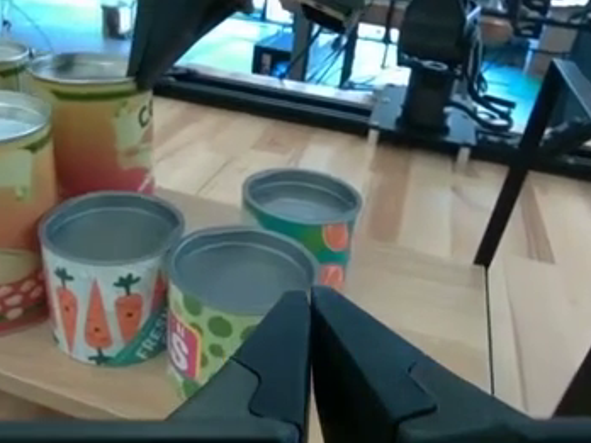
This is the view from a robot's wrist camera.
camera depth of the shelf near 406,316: 32.2 centimetres
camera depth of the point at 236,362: 7.3 centimetres
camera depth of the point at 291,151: 61.8 centimetres
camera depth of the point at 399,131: 66.6 centimetres
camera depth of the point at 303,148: 63.2 centimetres
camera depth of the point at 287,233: 28.0 centimetres
